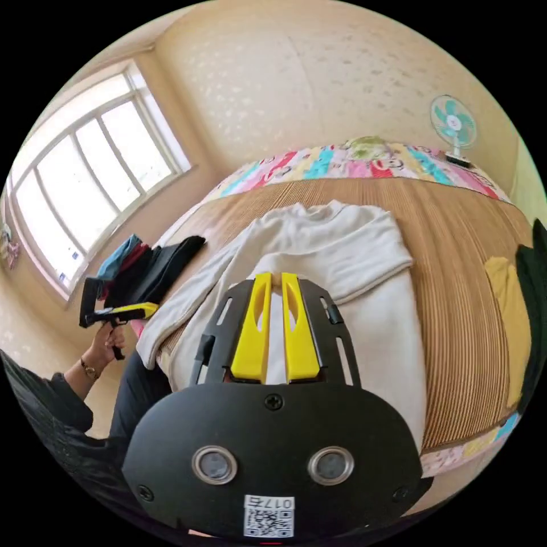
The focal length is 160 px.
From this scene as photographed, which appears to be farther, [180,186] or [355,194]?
[180,186]

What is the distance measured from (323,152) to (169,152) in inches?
71.15

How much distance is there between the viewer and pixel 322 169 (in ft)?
2.553

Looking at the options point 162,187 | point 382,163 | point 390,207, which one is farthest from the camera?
point 162,187

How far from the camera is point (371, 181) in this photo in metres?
0.546

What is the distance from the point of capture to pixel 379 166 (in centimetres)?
62.1

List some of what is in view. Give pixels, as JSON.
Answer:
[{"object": "window", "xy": [85, 183]}, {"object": "small fan", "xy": [453, 122]}, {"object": "shirt", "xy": [353, 250]}]

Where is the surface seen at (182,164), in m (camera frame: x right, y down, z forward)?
(-1.105, -1.427, 1.490)

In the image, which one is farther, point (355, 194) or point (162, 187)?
point (162, 187)

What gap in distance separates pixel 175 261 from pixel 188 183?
1.542 meters

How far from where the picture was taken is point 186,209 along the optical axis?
5.433 feet

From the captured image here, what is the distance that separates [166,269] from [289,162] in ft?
3.756

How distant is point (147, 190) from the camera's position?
136.8 centimetres

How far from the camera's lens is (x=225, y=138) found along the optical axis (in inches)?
53.40

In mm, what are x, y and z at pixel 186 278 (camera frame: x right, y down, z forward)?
(-337, -3, 580)

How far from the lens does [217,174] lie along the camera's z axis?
5.924 feet

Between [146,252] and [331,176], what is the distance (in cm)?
109.7

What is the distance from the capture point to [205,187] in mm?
1745
